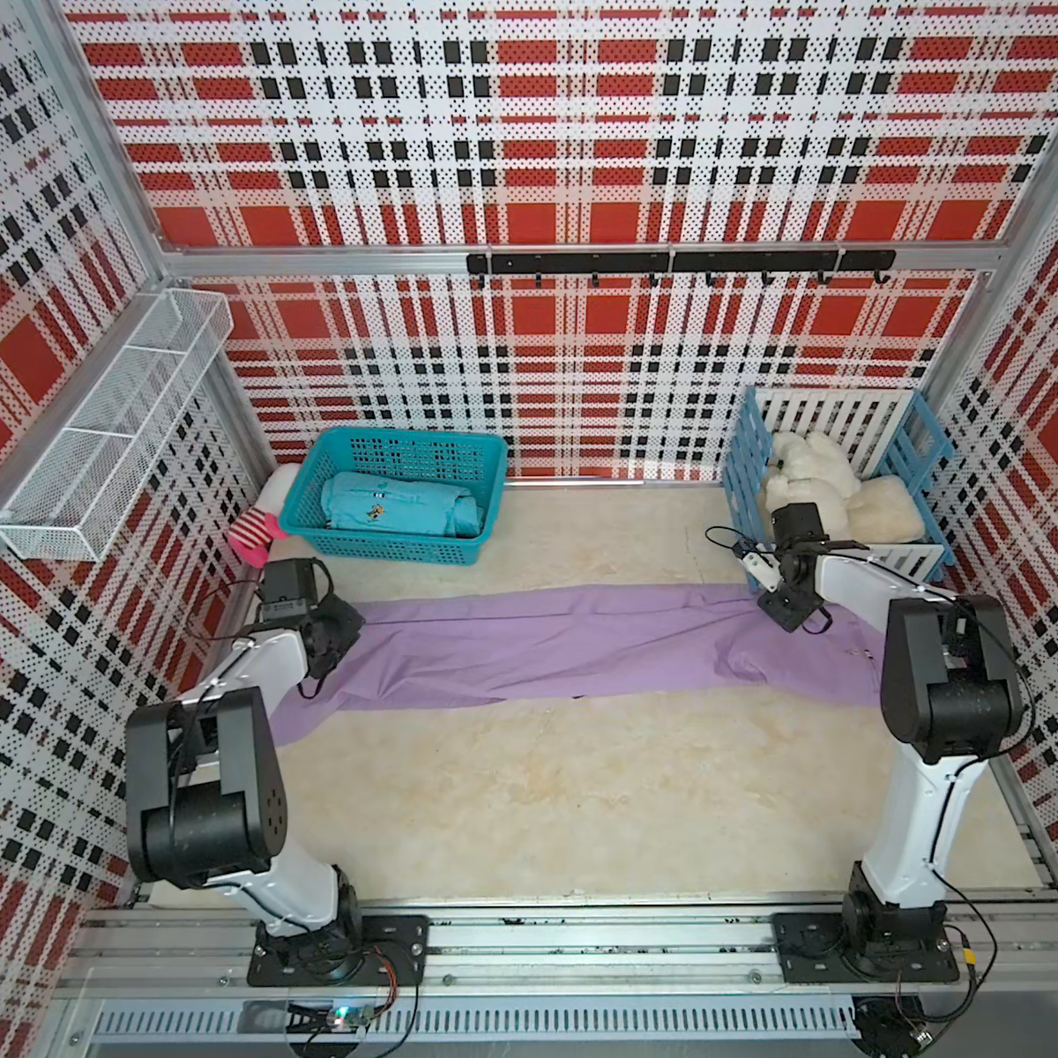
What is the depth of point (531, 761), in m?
0.899
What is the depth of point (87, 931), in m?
0.776
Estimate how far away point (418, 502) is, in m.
1.095
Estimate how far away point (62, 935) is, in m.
0.745
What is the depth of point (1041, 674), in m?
0.883
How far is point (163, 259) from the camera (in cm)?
89.4
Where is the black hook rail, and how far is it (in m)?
(827, 262), 0.906 m
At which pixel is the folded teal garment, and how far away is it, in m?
(360, 499), 1.098 m
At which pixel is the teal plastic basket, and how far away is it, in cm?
(360, 495), 110.0 cm
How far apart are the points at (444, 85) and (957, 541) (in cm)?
100.4
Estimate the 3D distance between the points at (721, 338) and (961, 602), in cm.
62.2
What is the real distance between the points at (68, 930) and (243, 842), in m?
0.515
